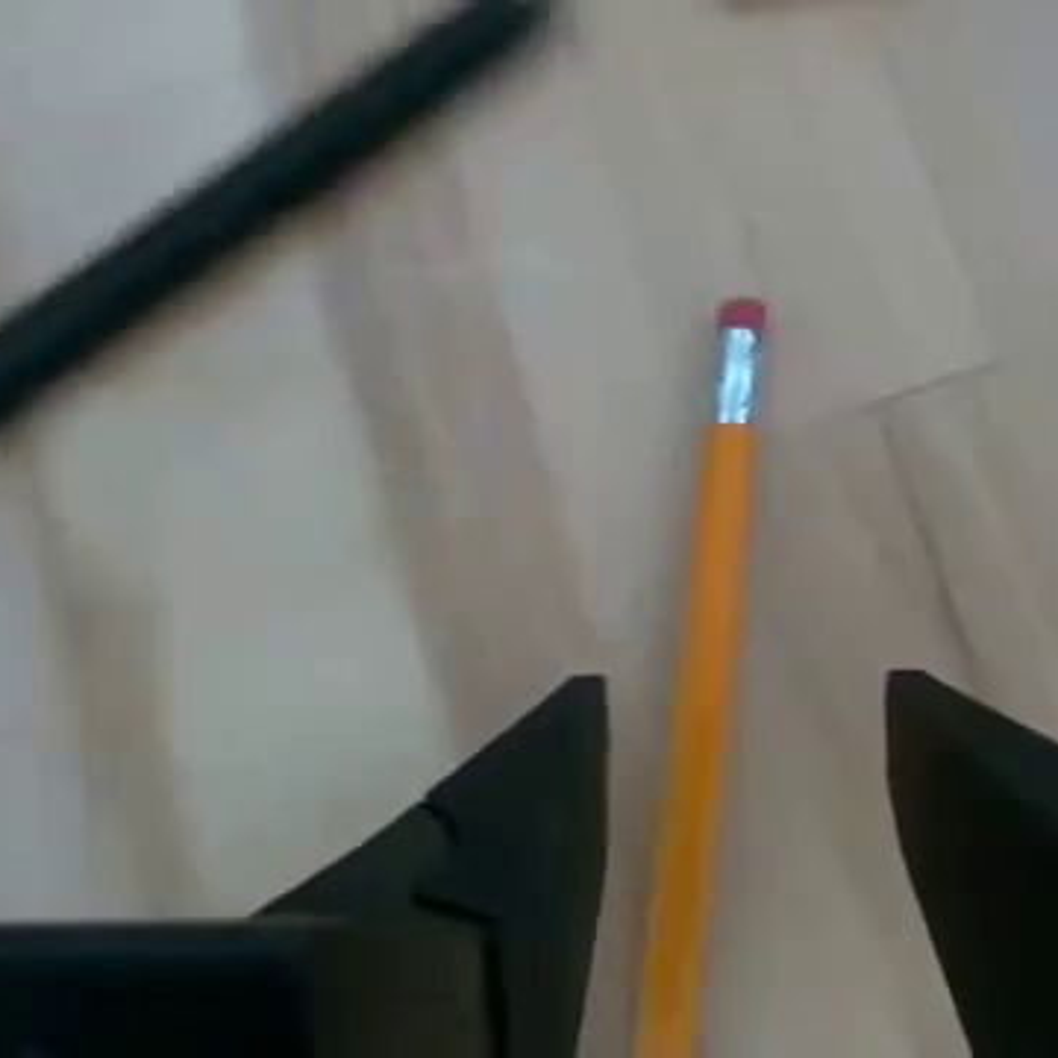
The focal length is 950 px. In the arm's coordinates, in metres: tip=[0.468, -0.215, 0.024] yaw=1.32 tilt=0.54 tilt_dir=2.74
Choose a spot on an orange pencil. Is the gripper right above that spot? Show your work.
Orange pencil: pixel (703, 636)
Spot straight below the gripper: (709, 707)
Offset right in the picture ≈ -0.002 m
Offset up in the picture ≈ 0.010 m
Picture right, in the arm's axes = (cos(yaw), sin(yaw)) = (cos(1.32), sin(1.32)) = (0.248, 0.969)
Picture up, in the arm's axes = (-sin(yaw), cos(yaw)) = (-0.969, 0.248)
Move = offset right · picture right + offset up · picture up = -0.002 · (0.248, 0.969) + 0.010 · (-0.969, 0.248) = (-0.010, 0.001) m
Goal = tip + move = (0.468, -0.215) + (-0.010, 0.001) = (0.458, -0.214) m
Distance to move = √((-0.010)² + 0.001²) = 0.010 m
Lined up (within 0.02 m)? 0.010 < 0.02, so yes
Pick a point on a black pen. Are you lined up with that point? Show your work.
Black pen: pixel (116, 280)
Spot straight below the gripper: (709, 707)
Offset right in the picture ≈ -0.085 m
Offset up in the picture ≈ 0.060 m
Picture right, in the arm's axes = (cos(yaw), sin(yaw)) = (cos(1.32), sin(1.32)) = (0.248, 0.969)
Picture up, in the arm's axes = (-sin(yaw), cos(yaw)) = (-0.969, 0.248)
Move = offset right · picture right + offset up · picture up = -0.085 · (0.248, 0.969) + 0.060 · (-0.969, 0.248) = (-0.079, -0.067) m
Goal = tip + move = (0.468, -0.215) + (-0.079, -0.067) = (0.389, -0.282) m
Distance to move = √((-0.079)² + (-0.067)²) = 0.104 m
Lined up (within 0.02 m)? 0.104 ≥ 0.02, so no
